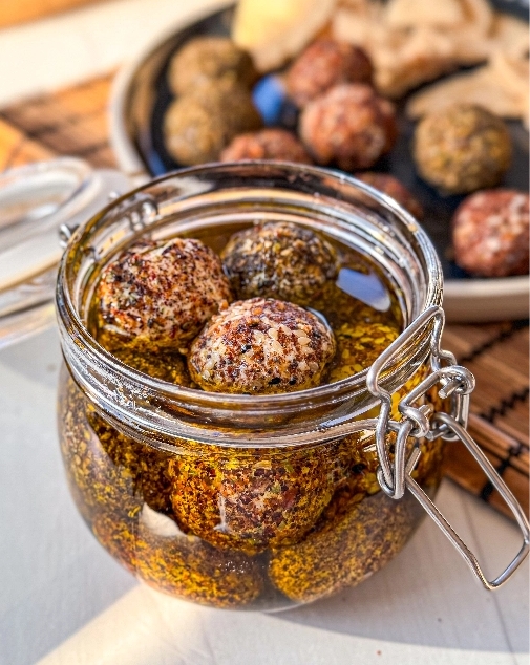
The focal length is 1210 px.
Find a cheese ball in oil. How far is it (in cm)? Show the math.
Position in the image: (255, 492)
Opposite edges: (173, 507), (343, 477)
Size in the image = √((343 − 173)² + (507 − 477)²) = 173 px
True size ≈ 4.0 cm
Distance from the camera = focal length × true size ÷ size in the image = 1210 × 4.0 ÷ 173 = 28.0 cm
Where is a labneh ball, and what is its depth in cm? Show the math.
Position in the image: (261, 349)
Opposite edges: (188, 357), (334, 341)
Size in the image = √((334 − 188)² + (357 − 341)²) = 147 px
True size ≈ 3.5 cm
Distance from the camera = focal length × true size ÷ size in the image = 1210 × 3.5 ÷ 147 = 28.8 cm
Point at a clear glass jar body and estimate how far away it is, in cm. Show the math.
Position in the image: (240, 450)
Opposite edges: (228, 604), (253, 164)
Size in the image = √((253 − 228)² + (604 − 164)²) = 441 px
True size ≈ 10.7 cm
Distance from the camera = focal length × true size ÷ size in the image = 1210 × 10.7 ÷ 441 = 29.4 cm
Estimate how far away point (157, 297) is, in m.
0.298
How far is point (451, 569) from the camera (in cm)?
34.1
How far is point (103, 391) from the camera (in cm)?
28.5
